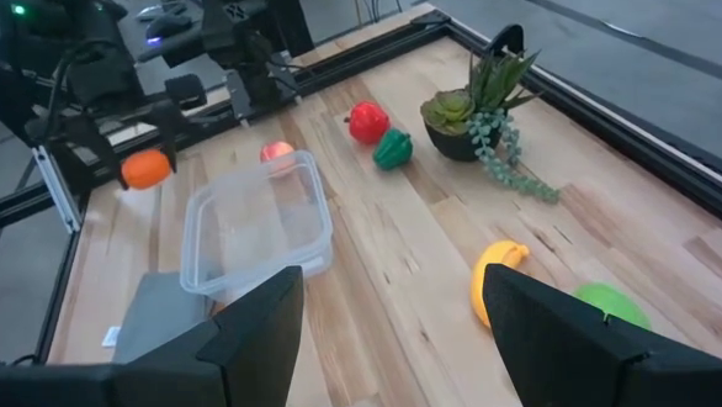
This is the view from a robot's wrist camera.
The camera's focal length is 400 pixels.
[INFO] the point at (x=47, y=248) depth (inches): 24.8
[INFO] closest between the point at (x=91, y=196) and the point at (x=649, y=100): point at (x=91, y=196)
[INFO] the point at (x=91, y=196) ↔ the point at (x=47, y=248) distance (inches): 4.5
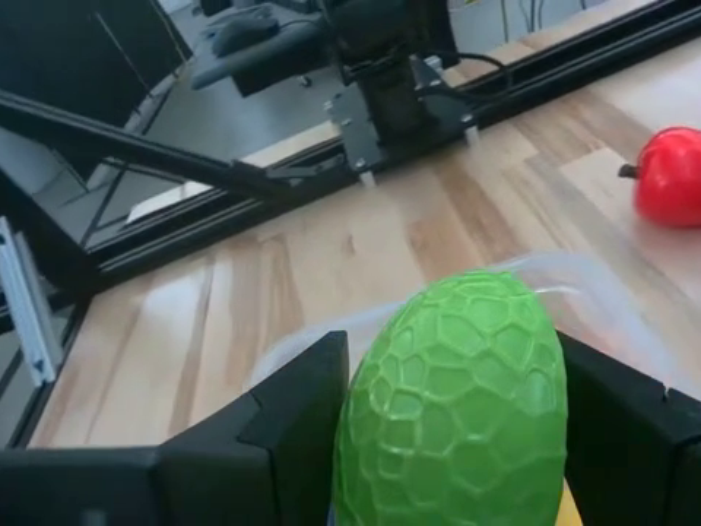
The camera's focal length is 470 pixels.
[INFO] the point at (x=654, y=272) depth (inches): 10.2
[INFO] closest between the point at (x=72, y=269) and the point at (x=690, y=157): point at (x=690, y=157)
[INFO] the point at (x=690, y=157) ↔ the point at (x=72, y=269) distance (inches): 20.7
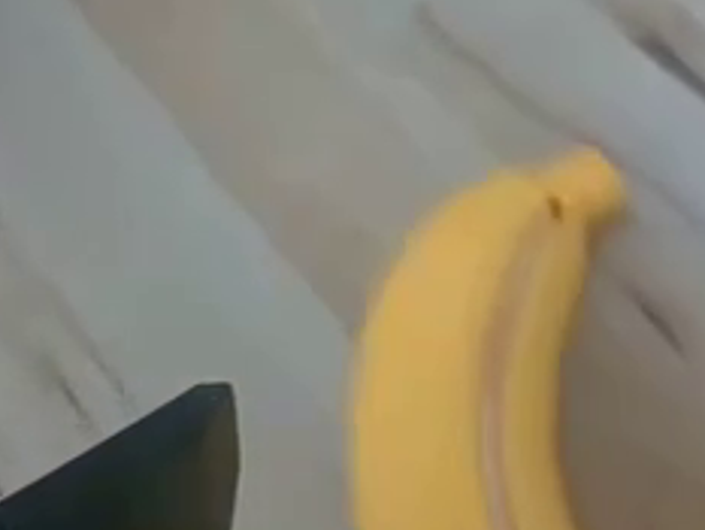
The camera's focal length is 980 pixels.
[INFO] the point at (x=676, y=507) depth (inches): 6.6
[INFO] closest between the point at (x=485, y=419) and the point at (x=403, y=80): point at (x=485, y=419)
[INFO] the point at (x=485, y=419) ↔ the point at (x=295, y=13) distance (inches): 3.8
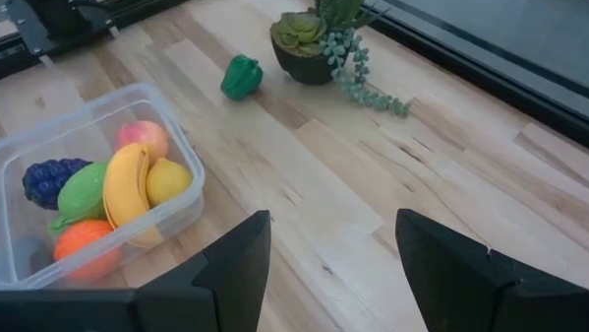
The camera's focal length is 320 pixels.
[INFO] the point at (x=50, y=193) depth (inches): 12.0
[INFO] closest between the point at (x=52, y=33) and the point at (x=303, y=191): point at (x=303, y=191)
[INFO] the point at (x=52, y=33) ↔ the point at (x=414, y=161) distance (inches): 22.1
